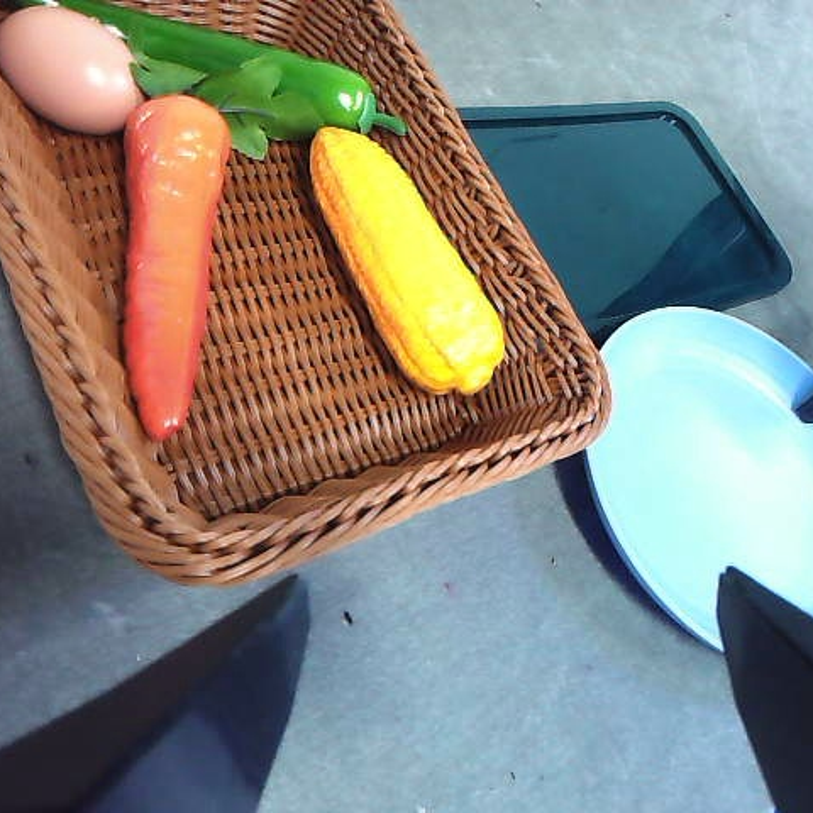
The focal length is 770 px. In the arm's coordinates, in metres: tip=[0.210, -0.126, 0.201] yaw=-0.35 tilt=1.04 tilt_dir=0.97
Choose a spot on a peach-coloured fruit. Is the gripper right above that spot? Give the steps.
Peach-coloured fruit: at (63, 66)
Where the gripper would land: (306, 792)
Offset right in the image ≈ -0.142 m
Offset up in the image ≈ 0.232 m
Image right, in the arm's axes = (cos(yaw), sin(yaw)) = (cos(-0.35), sin(-0.35)) = (0.939, -0.343)
Image up, in the arm's axes = (-sin(yaw), cos(yaw)) = (0.343, 0.939)
Move = offset right × image right + offset up × image up = -0.142 × (0.939, -0.343) + 0.232 × (0.343, 0.939) = (-0.054, 0.267) m
Target = tip + move = (0.210, -0.126) + (-0.054, 0.267) = (0.156, 0.141) m
Distance to move = √((-0.054)² + 0.267²) = 0.272 m
Lined up (within 0.02 m)? 0.272 ≥ 0.02, so no
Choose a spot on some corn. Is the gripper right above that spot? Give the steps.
Corn: at (405, 265)
Where the gripper would land: (306, 792)
Offset right in the image ≈ -0.002 m
Offset up in the image ≈ 0.184 m
Image right, in the arm's axes = (cos(yaw), sin(yaw)) = (cos(-0.35), sin(-0.35)) = (0.939, -0.343)
Image up, in the arm's axes = (-sin(yaw), cos(yaw)) = (0.343, 0.939)
Move = offset right × image right + offset up × image up = -0.002 × (0.939, -0.343) + 0.184 × (0.343, 0.939) = (0.061, 0.173) m
Target = tip + move = (0.210, -0.126) + (0.061, 0.173) = (0.271, 0.047) m
Distance to move = √(0.061² + 0.173²) = 0.183 m
Lined up (within 0.02 m)? 0.183 ≥ 0.02, so no
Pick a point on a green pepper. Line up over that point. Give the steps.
Green pepper: at (251, 70)
Where the gripper would land: (306, 792)
Offset right in the image ≈ -0.080 m
Offset up in the image ≈ 0.268 m
Image right, in the arm's axes = (cos(yaw), sin(yaw)) = (cos(-0.35), sin(-0.35)) = (0.939, -0.343)
Image up, in the arm's axes = (-sin(yaw), cos(yaw)) = (0.343, 0.939)
Move = offset right × image right + offset up × image up = -0.080 × (0.939, -0.343) + 0.268 × (0.343, 0.939) = (0.017, 0.279) m
Target = tip + move = (0.210, -0.126) + (0.017, 0.279) = (0.227, 0.153) m
Distance to move = √(0.017² + 0.279²) = 0.280 m
Already lined up (within 0.02 m)? 0.280 ≥ 0.02, so no
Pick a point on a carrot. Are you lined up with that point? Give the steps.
Carrot: at (168, 246)
Where the gripper would land: (306, 792)
Offset right in the image ≈ -0.088 m
Offset up in the image ≈ 0.167 m
Image right, in the arm's axes = (cos(yaw), sin(yaw)) = (cos(-0.35), sin(-0.35)) = (0.939, -0.343)
Image up, in the arm's axes = (-sin(yaw), cos(yaw)) = (0.343, 0.939)
Move = offset right × image right + offset up × image up = -0.088 × (0.939, -0.343) + 0.167 × (0.343, 0.939) = (-0.025, 0.187) m
Target = tip + move = (0.210, -0.126) + (-0.025, 0.187) = (0.185, 0.061) m
Distance to move = √((-0.025)² + 0.187²) = 0.189 m
Lined up (within 0.02 m)? 0.189 ≥ 0.02, so no
